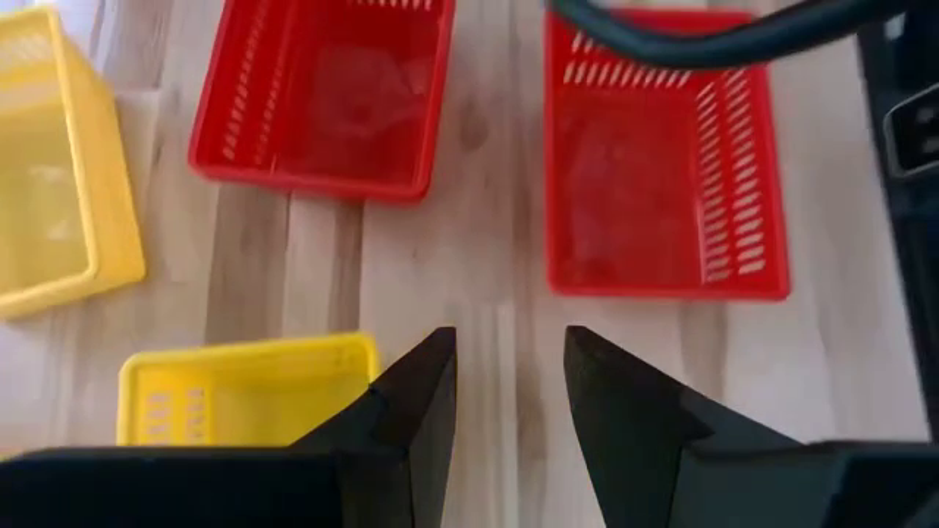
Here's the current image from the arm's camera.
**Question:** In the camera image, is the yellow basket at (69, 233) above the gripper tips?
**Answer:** yes

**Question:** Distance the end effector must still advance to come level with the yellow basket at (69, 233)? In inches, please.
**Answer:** 6.7 in

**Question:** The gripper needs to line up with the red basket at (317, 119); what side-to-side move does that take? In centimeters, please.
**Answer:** left 10.7 cm

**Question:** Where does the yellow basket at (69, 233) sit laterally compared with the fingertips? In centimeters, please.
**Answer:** left 24.8 cm

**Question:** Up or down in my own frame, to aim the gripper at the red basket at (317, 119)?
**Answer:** up

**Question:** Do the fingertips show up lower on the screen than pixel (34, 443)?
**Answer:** no

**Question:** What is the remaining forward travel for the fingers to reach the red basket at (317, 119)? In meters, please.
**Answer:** 0.210 m

